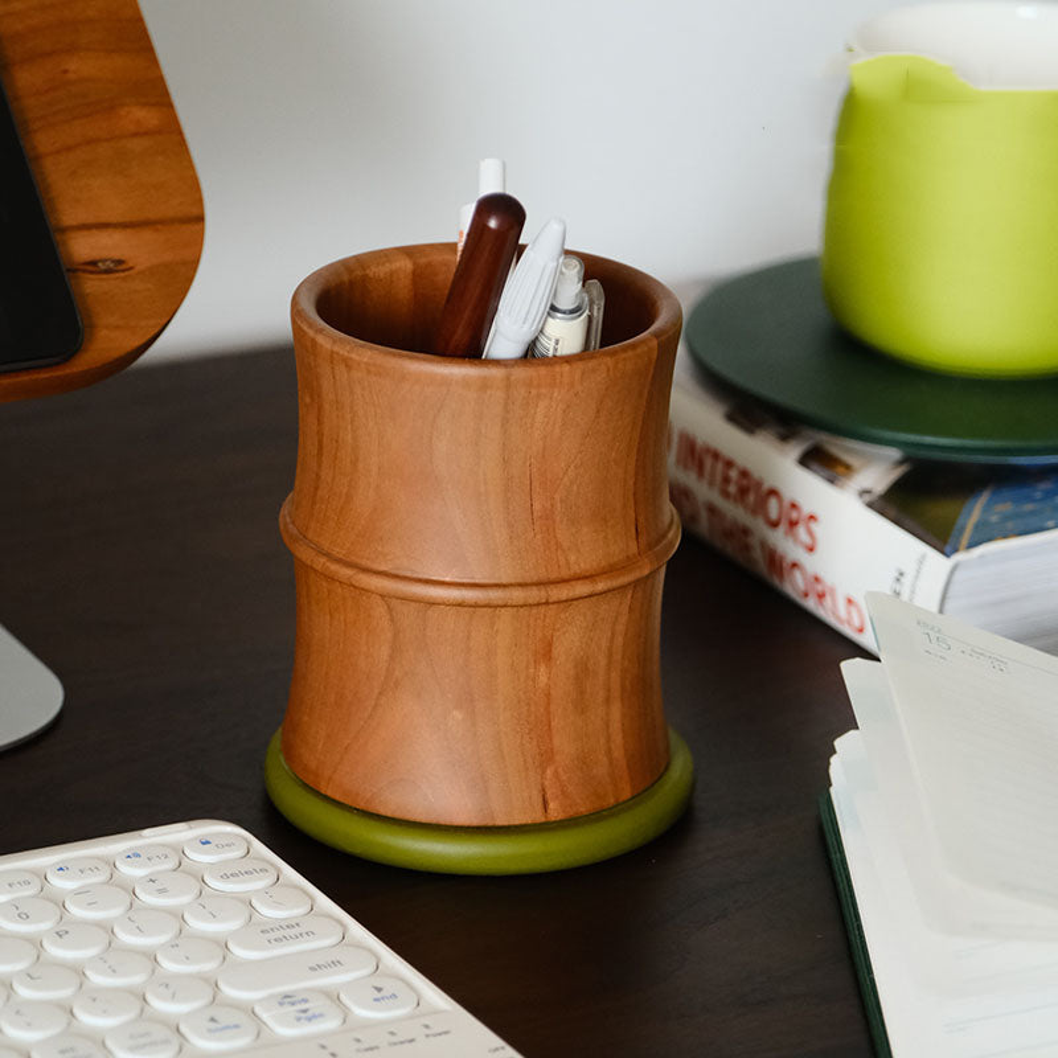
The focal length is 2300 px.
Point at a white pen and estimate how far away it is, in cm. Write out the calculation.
Pixel: (528, 294)
Edge pixels: (500, 359), (560, 217)
Span in the image = sqrt((560 - 500)**2 + (359 - 217)**2) = 154 px
Real span ~ 3.2 cm
Distance = focal length * real span / span in the image = 2300 * 3.2 / 154 = 47.8 cm
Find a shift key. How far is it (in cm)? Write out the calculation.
Pixel: (295, 971)
Edge pixels: (217, 984), (376, 959)
Span in the image = sqrt((376 - 217)**2 + (984 - 959)**2) = 161 px
Real span ~ 3.1 cm
Distance = focal length * real span / span in the image = 2300 * 3.1 / 161 = 44.3 cm
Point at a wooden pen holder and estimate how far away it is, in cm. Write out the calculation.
Pixel: (479, 582)
Edge pixels: (452, 249), (489, 868)
Span in the image = sqrt((489 - 452)**2 + (868 - 249)**2) = 620 px
Real span ~ 13.3 cm
Distance = focal length * real span / span in the image = 2300 * 13.3 / 620 = 49.3 cm
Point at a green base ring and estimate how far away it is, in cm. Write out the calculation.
Pixel: (483, 840)
Edge pixels: (296, 824), (677, 816)
Span in the image = sqrt((677 - 296)**2 + (824 - 816)**2) = 381 px
Real span ~ 8.3 cm
Distance = focal length * real span / span in the image = 2300 * 8.3 / 381 = 50.1 cm
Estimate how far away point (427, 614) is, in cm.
48.5
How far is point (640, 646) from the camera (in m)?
0.51
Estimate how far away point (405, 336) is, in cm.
53.3
